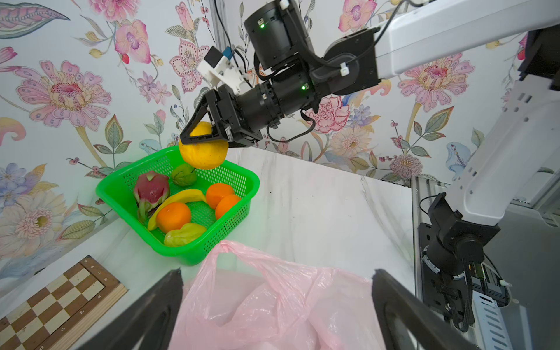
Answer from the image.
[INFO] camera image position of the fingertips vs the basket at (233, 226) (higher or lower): lower
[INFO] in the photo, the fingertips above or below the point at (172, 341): above
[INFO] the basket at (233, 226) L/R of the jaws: left
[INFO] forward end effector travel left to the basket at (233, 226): 30.7 centimetres
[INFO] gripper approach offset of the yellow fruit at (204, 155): 21.6 centimetres
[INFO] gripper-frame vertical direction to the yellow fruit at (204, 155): down
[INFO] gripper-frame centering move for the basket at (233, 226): 10.1 centimetres to the left, 23.7 centimetres down
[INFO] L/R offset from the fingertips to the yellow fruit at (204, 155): 10.7 centimetres to the left
